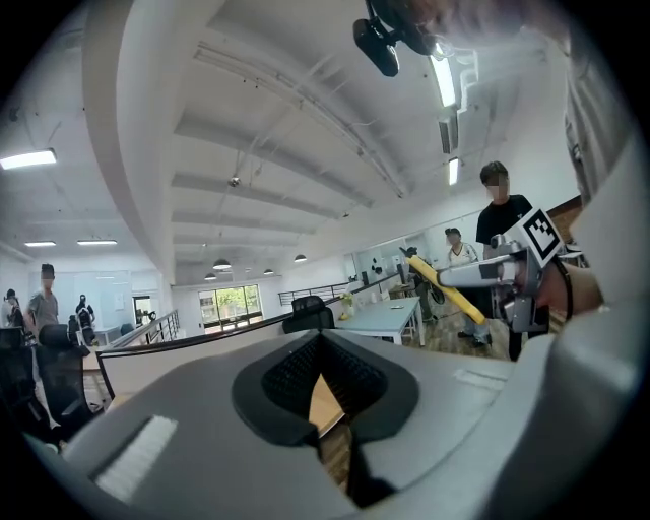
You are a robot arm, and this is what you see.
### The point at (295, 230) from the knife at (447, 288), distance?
Approximately 617.4 centimeters.

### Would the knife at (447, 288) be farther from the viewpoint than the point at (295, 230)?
No.

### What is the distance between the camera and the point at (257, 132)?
Approximately 195.9 centimeters.

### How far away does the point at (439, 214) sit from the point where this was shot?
Approximately 413.4 centimeters.

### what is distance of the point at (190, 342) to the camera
Approximately 76.2 centimeters.

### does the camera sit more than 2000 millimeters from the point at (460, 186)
Yes.

